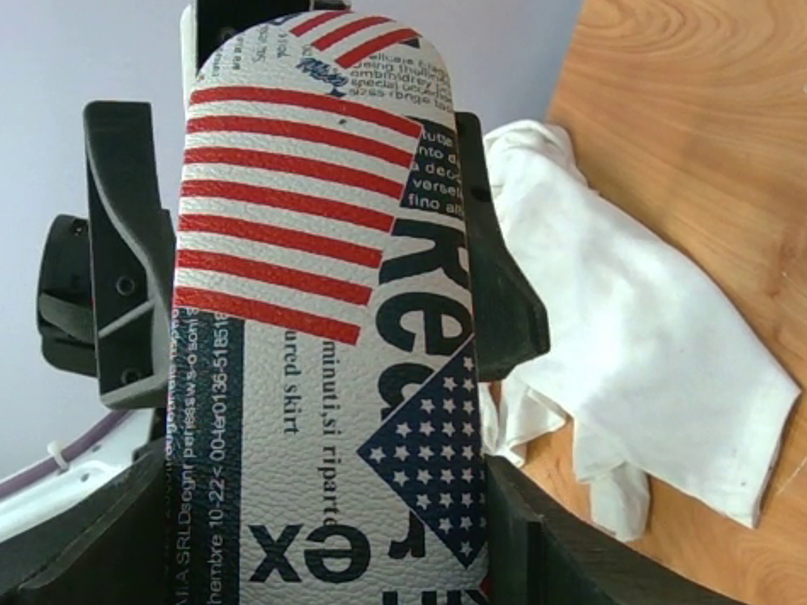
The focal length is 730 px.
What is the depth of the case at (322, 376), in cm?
13.8
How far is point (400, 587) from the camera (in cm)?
12.8
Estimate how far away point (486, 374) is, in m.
0.225
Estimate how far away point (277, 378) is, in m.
0.135
